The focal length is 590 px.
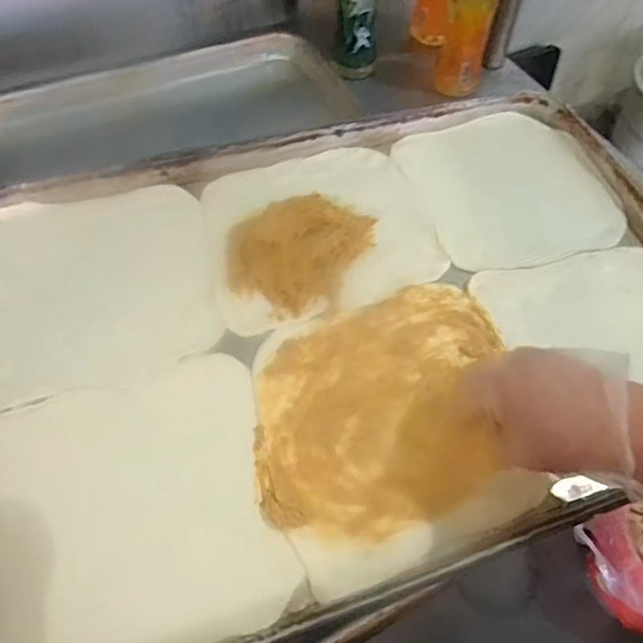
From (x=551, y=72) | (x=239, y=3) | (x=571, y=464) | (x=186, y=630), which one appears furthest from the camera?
(x=551, y=72)

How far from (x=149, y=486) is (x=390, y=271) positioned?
252 millimetres

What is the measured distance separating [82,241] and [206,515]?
263mm

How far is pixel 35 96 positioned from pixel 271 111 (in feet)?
0.813

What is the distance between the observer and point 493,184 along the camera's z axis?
56.4cm

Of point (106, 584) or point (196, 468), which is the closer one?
point (106, 584)

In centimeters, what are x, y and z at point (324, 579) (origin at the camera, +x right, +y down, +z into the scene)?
(0.2, 15.7, 35.6)

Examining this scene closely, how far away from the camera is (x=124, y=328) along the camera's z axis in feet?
1.531

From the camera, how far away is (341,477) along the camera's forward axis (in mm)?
396

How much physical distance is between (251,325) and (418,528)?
194mm

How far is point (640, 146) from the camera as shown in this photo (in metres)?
1.433

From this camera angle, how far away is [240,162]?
0.561 m

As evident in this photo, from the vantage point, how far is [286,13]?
1027mm

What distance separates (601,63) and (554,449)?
1.526 m

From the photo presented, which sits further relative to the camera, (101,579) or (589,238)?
(589,238)

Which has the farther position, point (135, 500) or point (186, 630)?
point (135, 500)

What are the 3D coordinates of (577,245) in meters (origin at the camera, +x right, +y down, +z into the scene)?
(0.235, -0.069, 0.534)

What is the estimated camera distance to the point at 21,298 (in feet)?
1.571

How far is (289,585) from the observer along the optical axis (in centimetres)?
35.8

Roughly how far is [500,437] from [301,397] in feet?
0.490

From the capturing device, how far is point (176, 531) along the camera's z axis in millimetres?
379

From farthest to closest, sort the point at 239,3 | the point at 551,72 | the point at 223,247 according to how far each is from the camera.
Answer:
the point at 551,72 → the point at 239,3 → the point at 223,247

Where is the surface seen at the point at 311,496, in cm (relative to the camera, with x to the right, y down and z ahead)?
(-0.6, 11.4, 38.6)
